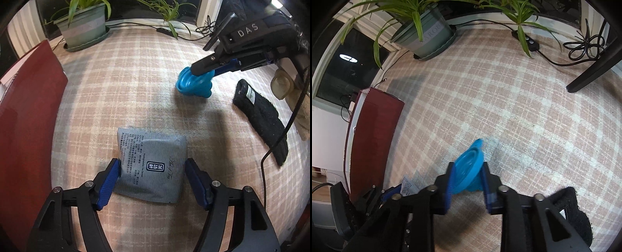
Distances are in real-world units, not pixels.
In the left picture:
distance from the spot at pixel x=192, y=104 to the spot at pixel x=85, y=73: 19.7 cm
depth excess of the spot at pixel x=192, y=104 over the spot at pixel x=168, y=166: 5.1 cm
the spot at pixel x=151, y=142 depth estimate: 11.6 cm
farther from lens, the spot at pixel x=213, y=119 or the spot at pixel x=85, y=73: the spot at pixel x=85, y=73
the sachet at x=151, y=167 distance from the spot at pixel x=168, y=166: 1.7 cm
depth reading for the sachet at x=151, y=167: 10.7 cm
